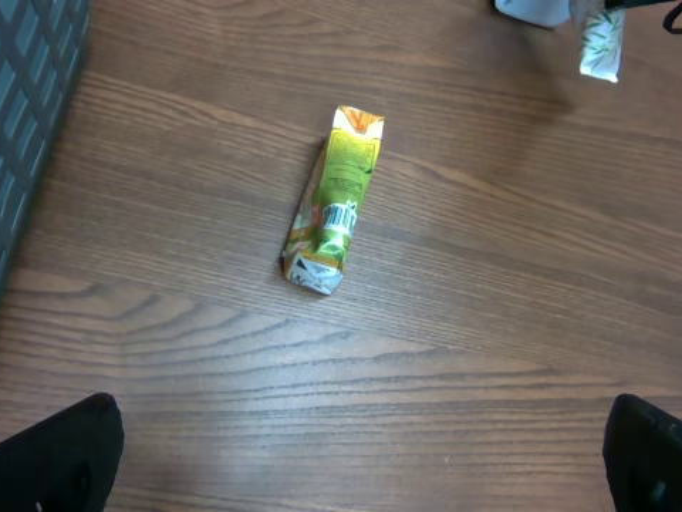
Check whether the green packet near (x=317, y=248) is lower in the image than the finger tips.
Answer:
No.
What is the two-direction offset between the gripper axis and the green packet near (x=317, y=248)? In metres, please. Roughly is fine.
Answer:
0.02 m to the left, 0.06 m down.
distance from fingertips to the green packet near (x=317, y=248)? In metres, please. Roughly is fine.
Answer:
0.22 m.
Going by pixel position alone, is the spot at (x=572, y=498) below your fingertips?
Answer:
Yes.
